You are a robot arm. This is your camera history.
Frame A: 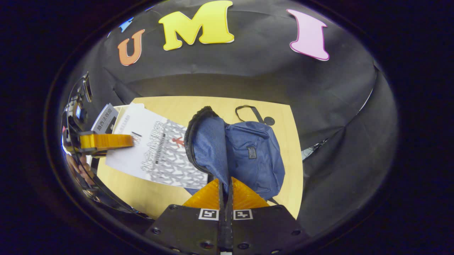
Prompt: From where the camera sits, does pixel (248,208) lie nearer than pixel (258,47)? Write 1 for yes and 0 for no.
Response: 1

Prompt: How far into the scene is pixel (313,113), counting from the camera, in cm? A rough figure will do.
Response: ~50 cm.

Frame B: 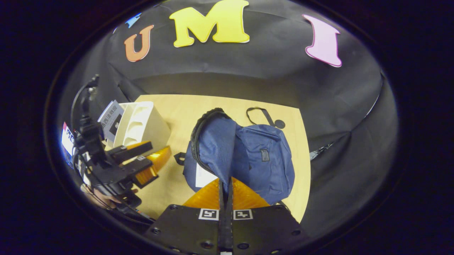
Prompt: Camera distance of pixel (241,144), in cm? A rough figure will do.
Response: ~40 cm.

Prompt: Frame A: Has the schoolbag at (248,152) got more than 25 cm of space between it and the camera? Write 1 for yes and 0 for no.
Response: 1

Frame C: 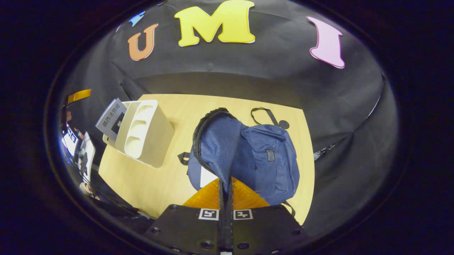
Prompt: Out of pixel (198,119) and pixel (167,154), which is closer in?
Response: Pixel (167,154).

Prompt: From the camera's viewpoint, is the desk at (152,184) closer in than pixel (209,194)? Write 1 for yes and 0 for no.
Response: 0

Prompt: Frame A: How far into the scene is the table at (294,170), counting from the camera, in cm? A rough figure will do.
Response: ~37 cm.

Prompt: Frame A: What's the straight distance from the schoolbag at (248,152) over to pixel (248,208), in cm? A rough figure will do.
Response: ~32 cm.

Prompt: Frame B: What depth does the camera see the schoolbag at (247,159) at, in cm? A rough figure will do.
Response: ~37 cm.

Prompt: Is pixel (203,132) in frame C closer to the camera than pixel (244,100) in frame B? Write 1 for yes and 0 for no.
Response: 1

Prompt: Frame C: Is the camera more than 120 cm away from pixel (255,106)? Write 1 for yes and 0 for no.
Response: 0

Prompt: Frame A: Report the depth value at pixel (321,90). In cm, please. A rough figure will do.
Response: ~36 cm.

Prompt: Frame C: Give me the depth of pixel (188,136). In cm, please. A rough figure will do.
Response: ~48 cm.

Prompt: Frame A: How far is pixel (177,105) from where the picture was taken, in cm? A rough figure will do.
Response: ~60 cm.

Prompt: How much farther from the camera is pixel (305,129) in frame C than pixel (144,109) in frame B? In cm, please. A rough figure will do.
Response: 14 cm.

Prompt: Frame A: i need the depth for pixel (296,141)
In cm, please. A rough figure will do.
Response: ~45 cm.

